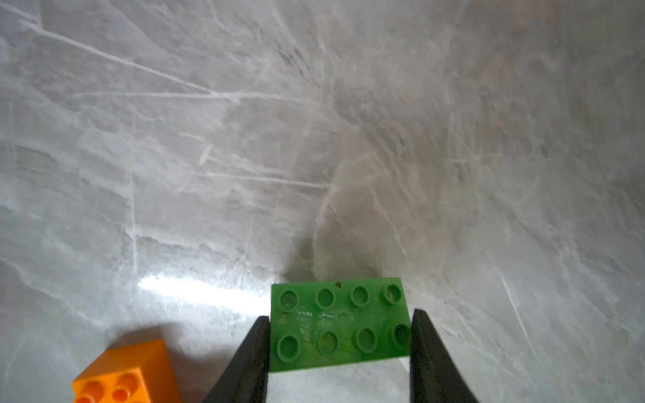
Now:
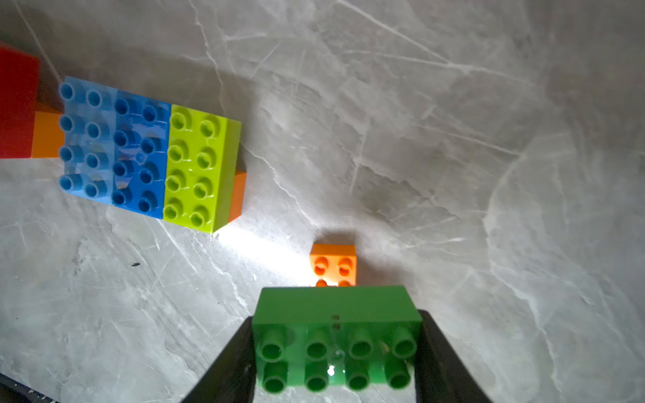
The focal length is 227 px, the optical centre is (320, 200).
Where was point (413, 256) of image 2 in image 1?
[241, 333]
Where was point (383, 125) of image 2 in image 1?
[152, 181]
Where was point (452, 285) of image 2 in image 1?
hidden
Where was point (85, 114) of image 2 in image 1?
out of view
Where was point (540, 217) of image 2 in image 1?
[374, 252]
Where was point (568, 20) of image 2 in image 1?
[335, 26]
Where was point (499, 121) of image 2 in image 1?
[293, 152]
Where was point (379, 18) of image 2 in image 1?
[104, 49]
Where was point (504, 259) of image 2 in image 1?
hidden
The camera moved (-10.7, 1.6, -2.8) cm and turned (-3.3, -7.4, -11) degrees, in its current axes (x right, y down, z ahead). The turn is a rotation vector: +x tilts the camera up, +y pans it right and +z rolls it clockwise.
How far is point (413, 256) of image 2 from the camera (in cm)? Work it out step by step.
In image 1: (241, 333)
Lens distortion: small, but non-square pixels can throw off triangulation
Depth by eye: about 16.7 cm
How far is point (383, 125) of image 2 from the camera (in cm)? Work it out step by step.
In image 1: (152, 181)
Lens distortion: small
With the camera's turn undone = (152, 181) rotated by (3.3, 7.4, 11) degrees = (199, 143)
Disparity in x = 199 - 383 = -184 px
Pixels from centre = 199 - 320 = -121 px
Depth = (focal length * move right - pixels from centre * move ahead) / disparity = (227 * (-10.7) - (-121) * (-2.8)) / (-184) = (-2428.9 - 338.8) / (-184) = -2767.7 / (-184) = 15.0 cm
